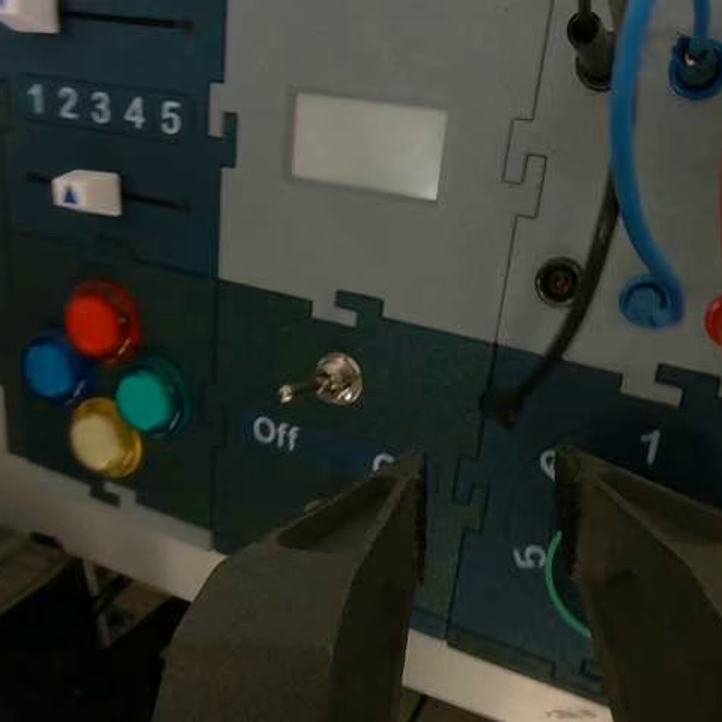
From the image, the width of the red button located at (x=103, y=330) is estimated at 26 millimeters.
Along the camera's viewing axis, the red button located at (x=103, y=330) is 227 millimeters out.
